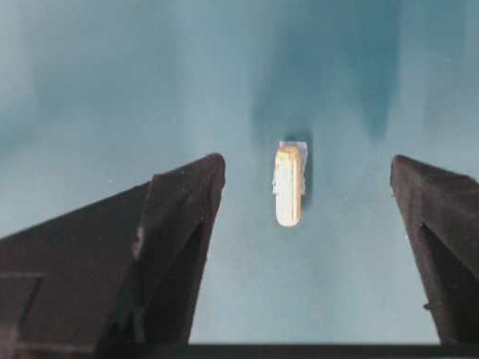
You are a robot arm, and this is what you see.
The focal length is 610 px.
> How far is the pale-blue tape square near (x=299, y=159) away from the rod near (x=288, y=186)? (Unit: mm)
8
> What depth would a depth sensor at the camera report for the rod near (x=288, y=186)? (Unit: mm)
158
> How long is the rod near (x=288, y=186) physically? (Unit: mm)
23
